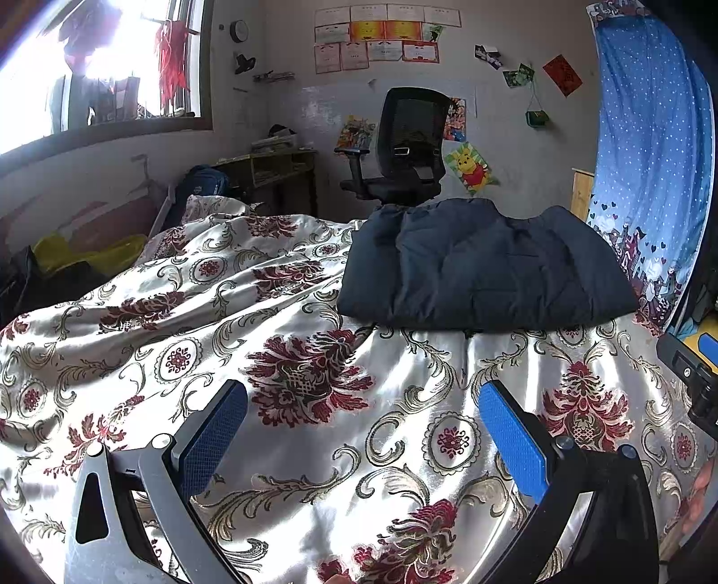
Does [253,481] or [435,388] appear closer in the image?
[253,481]

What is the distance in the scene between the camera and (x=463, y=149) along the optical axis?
1.76m

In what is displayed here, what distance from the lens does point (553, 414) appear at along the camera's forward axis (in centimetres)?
24.6

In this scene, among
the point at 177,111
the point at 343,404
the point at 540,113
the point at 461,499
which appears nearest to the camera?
the point at 461,499

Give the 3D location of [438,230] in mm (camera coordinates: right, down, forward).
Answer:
(125, -116, 423)

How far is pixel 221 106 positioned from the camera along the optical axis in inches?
45.63

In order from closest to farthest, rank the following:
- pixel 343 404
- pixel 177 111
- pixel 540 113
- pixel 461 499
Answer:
1. pixel 461 499
2. pixel 343 404
3. pixel 177 111
4. pixel 540 113

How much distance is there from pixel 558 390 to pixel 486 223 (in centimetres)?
28.7

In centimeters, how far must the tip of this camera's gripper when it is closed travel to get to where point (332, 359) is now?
23.0

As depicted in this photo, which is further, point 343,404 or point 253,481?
point 343,404

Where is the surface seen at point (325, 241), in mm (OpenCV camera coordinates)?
(-96, -164, 725)

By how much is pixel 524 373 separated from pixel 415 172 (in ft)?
3.72

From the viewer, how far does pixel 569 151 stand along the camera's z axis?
154.9cm

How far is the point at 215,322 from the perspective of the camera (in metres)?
0.40

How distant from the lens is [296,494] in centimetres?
19.3

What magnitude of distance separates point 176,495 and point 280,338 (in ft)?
1.00

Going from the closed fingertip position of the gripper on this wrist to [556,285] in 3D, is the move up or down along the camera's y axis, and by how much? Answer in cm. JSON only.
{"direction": "up", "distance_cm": 5.9}

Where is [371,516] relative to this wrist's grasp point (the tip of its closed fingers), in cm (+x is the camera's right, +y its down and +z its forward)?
(0.9, 14.3, 4.7)

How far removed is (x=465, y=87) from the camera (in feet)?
4.90

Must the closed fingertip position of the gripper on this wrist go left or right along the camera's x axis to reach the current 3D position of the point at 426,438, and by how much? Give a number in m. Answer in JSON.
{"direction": "right", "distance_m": 0.067}

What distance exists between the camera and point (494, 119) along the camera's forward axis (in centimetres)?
158.4

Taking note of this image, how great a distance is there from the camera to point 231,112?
1.27m

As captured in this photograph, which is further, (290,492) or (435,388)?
(435,388)

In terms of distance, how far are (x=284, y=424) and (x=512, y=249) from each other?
38.7 centimetres

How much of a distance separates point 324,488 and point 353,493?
26mm

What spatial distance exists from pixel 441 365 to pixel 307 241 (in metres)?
0.52

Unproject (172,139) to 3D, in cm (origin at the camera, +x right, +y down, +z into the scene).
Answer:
(-86.6, -74.5, 87.4)
